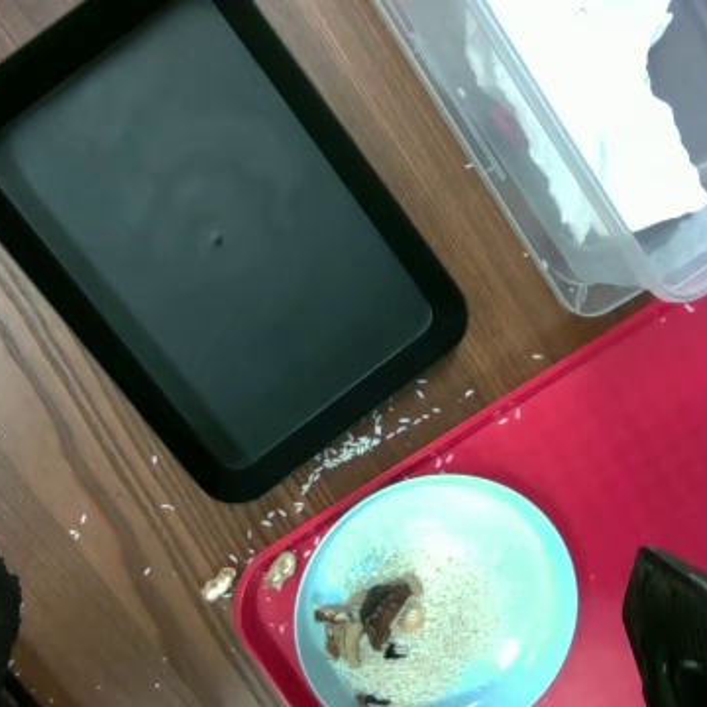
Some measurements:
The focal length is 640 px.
- left/right shift for the light blue plate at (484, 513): 10.8 cm to the right.
- left/right shift for the red tray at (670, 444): 23.9 cm to the right.
- TCP to the red tray along tool axis: 29.2 cm.
- forward distance from fingertips along the gripper's pointing direction to the light blue plate: 26.1 cm.
